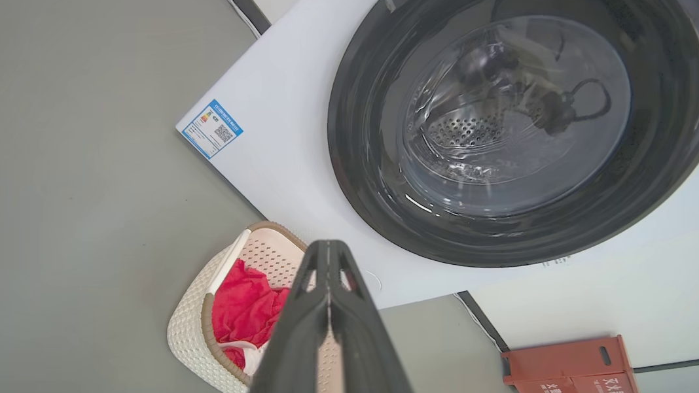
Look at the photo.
Q1. If you measured from the camera, would the red box at (573, 373) or the spot at (144, 360) be closer?
A1. The spot at (144, 360).

Q2. From where this photo was taken, how far away is the spot at (535, 69) in inches? Round it.
A2. 18 inches.

Q3. I'm trying to tell which is farther from the camera, the spot at (551, 337) or the spot at (448, 201).
A3. The spot at (551, 337).

Q4. i need the depth for the spot at (137, 150)
(Unit: inches) Round it.
A4. 21 inches.

Q5. Of the spot at (493, 92) and the spot at (184, 89), which is a longer way from the camera?
A5. The spot at (184, 89).

